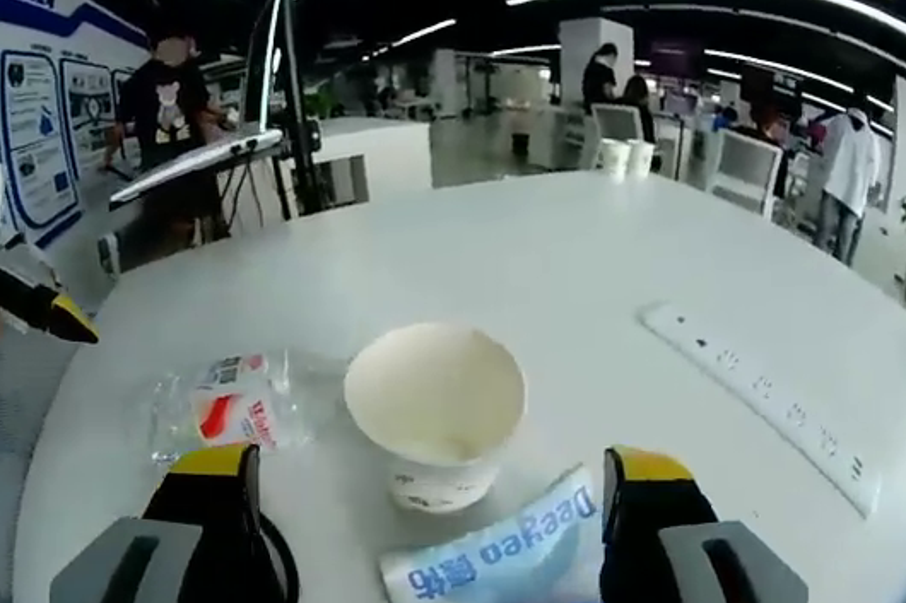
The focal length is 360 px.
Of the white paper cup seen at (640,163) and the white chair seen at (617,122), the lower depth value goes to the white paper cup.
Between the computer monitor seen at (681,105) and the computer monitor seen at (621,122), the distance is 0.892 m.
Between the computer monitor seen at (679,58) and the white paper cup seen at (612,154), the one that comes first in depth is the white paper cup.
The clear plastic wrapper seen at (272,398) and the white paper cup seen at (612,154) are 0.787 m apart.
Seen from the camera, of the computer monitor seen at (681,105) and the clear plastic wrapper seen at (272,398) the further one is the computer monitor.
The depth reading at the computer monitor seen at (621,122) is 2.124 m.
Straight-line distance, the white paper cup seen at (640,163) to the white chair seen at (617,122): 1.935 m.
